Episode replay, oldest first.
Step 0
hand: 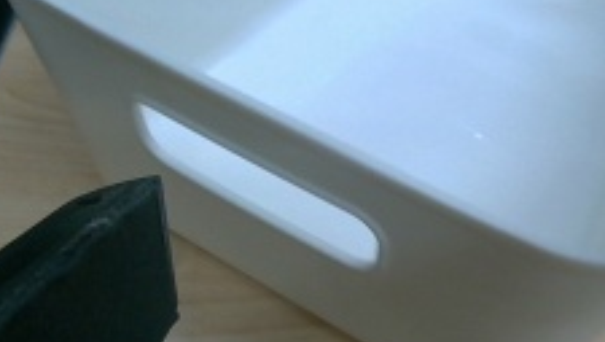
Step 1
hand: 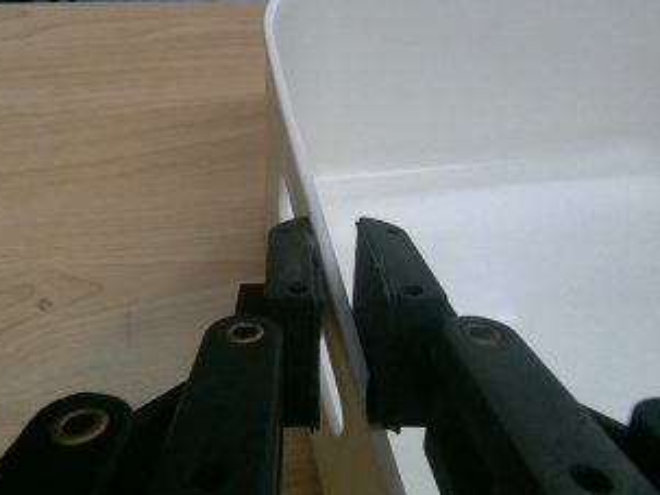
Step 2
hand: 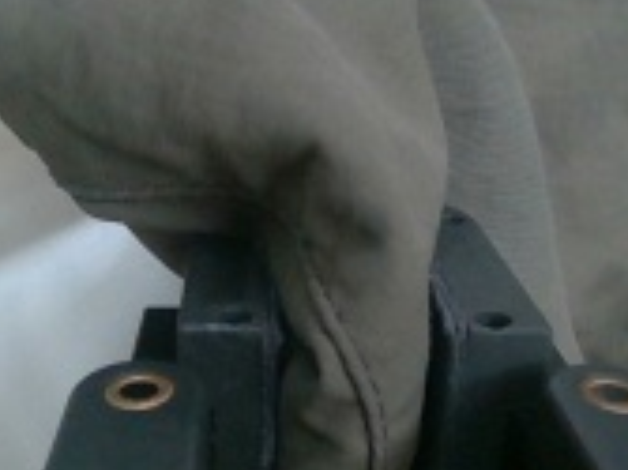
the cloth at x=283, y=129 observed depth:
7.7 cm.
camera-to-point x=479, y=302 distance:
8.2 cm.
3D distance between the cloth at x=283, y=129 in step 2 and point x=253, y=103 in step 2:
0.4 cm.
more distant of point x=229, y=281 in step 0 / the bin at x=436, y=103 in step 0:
The bin at x=436, y=103 in step 0.
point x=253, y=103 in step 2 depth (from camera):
7.7 cm.
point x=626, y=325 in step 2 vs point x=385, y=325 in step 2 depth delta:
10.3 cm.
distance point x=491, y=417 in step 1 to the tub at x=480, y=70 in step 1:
18.3 cm.
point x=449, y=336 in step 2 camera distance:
7.8 cm.
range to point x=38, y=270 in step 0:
6.7 cm.
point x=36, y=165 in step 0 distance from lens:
23.4 cm.
